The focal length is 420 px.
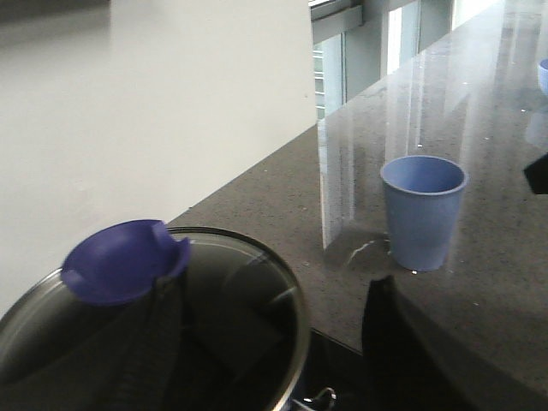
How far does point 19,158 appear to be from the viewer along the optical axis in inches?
16.00

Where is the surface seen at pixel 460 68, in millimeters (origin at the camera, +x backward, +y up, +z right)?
(-1033, 290, 450)

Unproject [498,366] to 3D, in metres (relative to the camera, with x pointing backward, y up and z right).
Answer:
(-0.351, -0.146, 0.185)

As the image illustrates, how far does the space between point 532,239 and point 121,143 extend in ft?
1.576

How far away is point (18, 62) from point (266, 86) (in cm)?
38.0

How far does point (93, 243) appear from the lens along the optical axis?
0.743 ft

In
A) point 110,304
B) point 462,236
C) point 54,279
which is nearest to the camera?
point 110,304

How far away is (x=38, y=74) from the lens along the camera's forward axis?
0.405 meters

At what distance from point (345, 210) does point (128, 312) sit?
19.57 inches

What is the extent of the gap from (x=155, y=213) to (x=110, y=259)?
33.7 centimetres

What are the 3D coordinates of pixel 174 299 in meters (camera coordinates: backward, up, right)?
(-0.096, -0.025, -0.023)

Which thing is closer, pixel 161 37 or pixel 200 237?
pixel 200 237

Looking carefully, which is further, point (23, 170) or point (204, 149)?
point (204, 149)

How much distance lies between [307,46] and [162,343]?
2.443 ft

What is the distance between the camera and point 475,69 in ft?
3.332

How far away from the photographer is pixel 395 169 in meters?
0.453

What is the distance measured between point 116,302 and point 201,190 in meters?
0.420

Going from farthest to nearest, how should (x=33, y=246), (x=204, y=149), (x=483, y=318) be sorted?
(x=204, y=149)
(x=33, y=246)
(x=483, y=318)

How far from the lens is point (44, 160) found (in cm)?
42.5

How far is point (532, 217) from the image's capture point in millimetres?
516

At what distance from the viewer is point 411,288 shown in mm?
431

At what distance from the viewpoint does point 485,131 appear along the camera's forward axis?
727 mm

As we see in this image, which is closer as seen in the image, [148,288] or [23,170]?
[148,288]
